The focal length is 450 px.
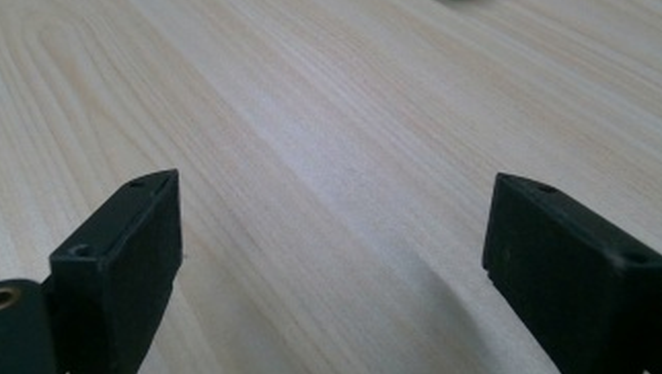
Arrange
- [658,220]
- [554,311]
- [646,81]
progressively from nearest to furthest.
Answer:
[554,311], [658,220], [646,81]

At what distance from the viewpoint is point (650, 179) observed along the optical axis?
0.138 m

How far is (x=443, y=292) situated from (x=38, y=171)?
0.421 feet

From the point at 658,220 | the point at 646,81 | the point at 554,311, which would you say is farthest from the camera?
the point at 646,81

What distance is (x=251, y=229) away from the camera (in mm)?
127

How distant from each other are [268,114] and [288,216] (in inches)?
1.55

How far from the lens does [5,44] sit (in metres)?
0.166

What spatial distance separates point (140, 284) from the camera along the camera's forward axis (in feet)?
0.238

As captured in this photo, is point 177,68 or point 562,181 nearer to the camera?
point 562,181

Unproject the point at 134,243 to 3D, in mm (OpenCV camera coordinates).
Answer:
(-32, 9, 70)

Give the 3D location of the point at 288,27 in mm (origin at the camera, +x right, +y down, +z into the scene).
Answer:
(-17, -63, 172)

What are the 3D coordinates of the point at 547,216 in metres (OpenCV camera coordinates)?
(0.037, 0.005, 0.080)

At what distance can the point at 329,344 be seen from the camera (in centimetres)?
11.2

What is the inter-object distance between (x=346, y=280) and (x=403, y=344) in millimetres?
21

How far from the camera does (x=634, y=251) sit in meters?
0.069

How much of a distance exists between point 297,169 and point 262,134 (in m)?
0.018

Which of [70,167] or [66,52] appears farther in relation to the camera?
[66,52]

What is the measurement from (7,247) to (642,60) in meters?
0.216

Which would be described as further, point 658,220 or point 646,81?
point 646,81

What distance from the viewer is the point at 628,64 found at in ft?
0.534

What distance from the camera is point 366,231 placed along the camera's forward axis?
12.8 centimetres

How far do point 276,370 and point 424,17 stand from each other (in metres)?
0.138

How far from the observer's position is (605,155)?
0.143 meters
